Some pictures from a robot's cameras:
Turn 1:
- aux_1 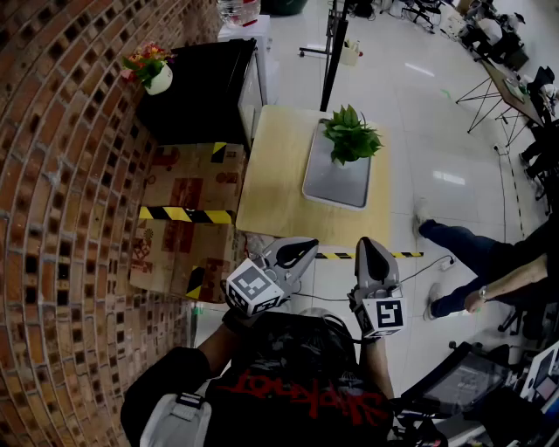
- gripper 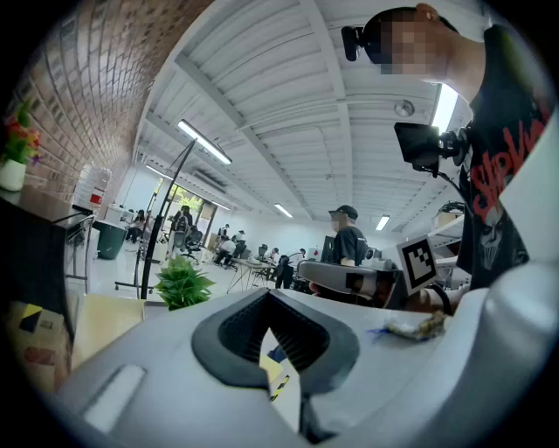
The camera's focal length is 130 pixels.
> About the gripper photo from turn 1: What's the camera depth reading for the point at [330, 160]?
2.2 meters
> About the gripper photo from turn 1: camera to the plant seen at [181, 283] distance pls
0.3 meters
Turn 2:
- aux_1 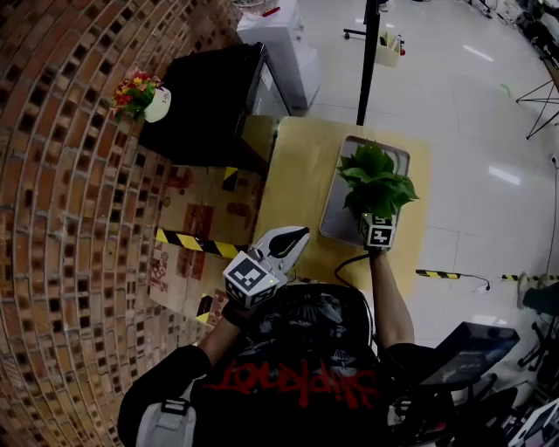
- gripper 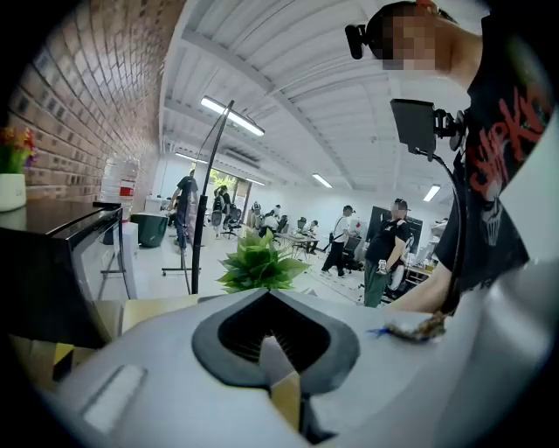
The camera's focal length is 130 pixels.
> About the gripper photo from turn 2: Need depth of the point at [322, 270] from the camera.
3.1 meters
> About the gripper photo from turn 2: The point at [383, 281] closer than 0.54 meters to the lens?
nope
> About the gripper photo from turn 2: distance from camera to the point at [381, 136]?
1.8 meters
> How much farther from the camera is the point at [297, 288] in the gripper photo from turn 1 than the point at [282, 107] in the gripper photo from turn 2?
2.0 meters
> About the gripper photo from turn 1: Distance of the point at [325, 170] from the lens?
2.5 meters
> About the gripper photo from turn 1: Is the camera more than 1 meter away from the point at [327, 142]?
yep
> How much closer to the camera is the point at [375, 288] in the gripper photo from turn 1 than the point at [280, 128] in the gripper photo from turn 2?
2.3 meters
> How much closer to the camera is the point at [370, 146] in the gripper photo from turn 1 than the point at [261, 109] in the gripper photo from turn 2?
0.3 meters
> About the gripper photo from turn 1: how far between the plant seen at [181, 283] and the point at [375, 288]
0.5 meters
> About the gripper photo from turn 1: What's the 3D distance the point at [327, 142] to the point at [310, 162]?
0.6 meters
